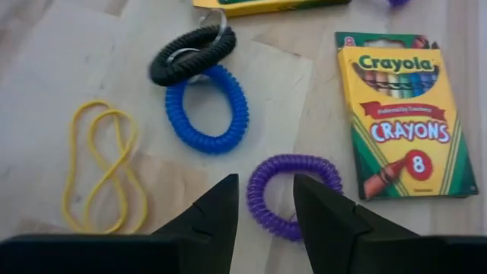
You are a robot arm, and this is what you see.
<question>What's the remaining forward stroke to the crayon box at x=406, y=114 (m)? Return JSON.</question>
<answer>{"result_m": 0.049}</answer>
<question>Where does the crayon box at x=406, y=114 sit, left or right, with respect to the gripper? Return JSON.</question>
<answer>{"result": "right"}</answer>
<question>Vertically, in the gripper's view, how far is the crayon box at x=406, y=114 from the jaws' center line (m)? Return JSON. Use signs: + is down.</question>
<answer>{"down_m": -0.019}</answer>
